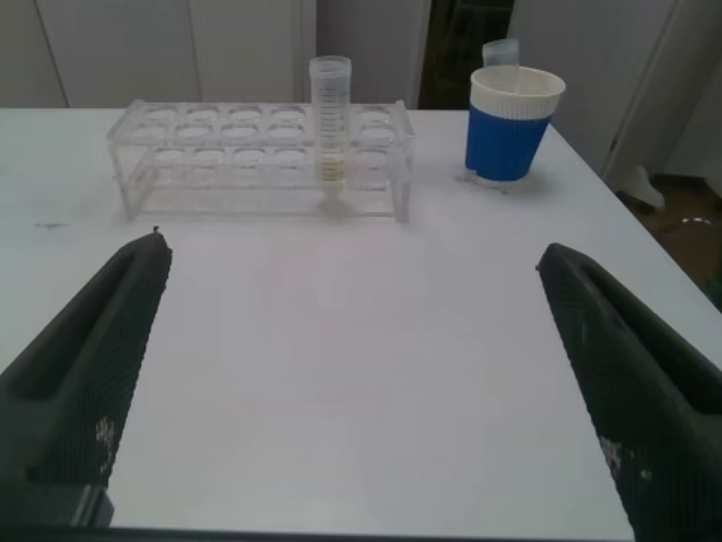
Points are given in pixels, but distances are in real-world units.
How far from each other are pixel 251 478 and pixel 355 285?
155mm

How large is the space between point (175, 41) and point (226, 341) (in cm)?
121.7

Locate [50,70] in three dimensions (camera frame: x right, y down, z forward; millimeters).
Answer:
(-864, -561, 1281)

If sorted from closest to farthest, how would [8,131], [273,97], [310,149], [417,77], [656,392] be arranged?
1. [656,392]
2. [310,149]
3. [8,131]
4. [273,97]
5. [417,77]

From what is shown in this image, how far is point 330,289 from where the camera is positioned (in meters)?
0.345

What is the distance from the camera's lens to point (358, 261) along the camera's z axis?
1.224ft

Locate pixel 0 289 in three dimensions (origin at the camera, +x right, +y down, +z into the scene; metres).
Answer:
(-0.258, 0.013, 0.325)

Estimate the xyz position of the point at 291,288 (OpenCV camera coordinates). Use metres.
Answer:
(-0.050, 0.012, 0.344)

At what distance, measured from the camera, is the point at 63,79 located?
1.295 m

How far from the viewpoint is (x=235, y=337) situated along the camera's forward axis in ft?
1.003

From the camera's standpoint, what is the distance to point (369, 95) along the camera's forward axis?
1.287 metres

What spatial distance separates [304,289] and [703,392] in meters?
0.275

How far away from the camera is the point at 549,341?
0.322m

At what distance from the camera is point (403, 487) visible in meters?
0.241

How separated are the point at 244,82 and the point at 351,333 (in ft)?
3.438

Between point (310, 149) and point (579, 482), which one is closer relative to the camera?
point (579, 482)

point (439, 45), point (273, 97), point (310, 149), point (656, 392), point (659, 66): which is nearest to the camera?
point (656, 392)

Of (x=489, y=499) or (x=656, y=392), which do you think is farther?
(x=489, y=499)

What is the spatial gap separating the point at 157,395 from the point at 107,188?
0.835 ft

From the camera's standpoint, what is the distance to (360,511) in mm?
230

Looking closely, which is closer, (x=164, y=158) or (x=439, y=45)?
(x=164, y=158)

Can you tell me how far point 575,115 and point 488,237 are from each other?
138.2cm

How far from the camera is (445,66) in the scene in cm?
284.4
